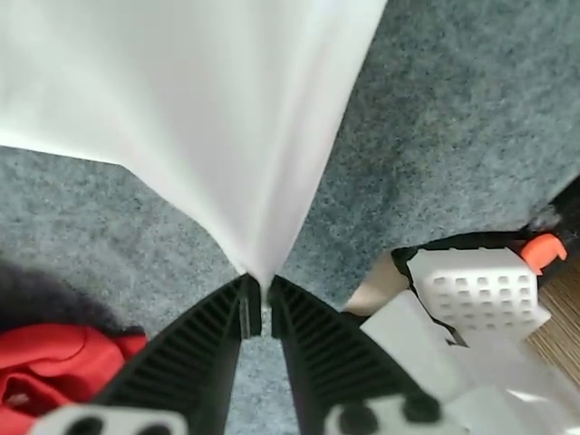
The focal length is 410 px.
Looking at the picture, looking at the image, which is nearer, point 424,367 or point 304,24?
point 304,24

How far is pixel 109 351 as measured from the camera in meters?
0.164

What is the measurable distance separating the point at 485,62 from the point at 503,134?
3.3 centimetres

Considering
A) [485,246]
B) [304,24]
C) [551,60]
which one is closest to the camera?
[304,24]

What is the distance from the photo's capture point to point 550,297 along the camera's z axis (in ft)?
0.737

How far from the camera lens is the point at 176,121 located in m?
0.132

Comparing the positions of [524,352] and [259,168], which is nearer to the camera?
[259,168]

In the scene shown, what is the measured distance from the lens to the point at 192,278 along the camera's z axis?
0.172 m

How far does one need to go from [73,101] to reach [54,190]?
3.5cm

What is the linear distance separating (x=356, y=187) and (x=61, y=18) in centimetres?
11.2

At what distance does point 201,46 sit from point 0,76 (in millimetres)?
58

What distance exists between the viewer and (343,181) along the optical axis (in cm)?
16.1

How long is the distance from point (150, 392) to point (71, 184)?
0.089 metres

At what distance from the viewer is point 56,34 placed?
0.114m

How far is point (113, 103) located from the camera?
0.126 metres

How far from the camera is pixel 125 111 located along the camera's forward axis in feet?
0.420

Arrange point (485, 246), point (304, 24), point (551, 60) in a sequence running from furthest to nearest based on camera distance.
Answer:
point (485, 246) → point (551, 60) → point (304, 24)

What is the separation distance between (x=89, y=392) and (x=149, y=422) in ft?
0.403

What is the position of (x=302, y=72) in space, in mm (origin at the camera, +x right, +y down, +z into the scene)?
(4, -46, 130)

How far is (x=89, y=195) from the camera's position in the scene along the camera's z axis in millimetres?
144

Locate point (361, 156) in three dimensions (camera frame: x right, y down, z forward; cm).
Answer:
(2.8, -2.4, 15.7)

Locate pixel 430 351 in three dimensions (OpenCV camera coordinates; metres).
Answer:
(0.055, 0.051, 0.158)
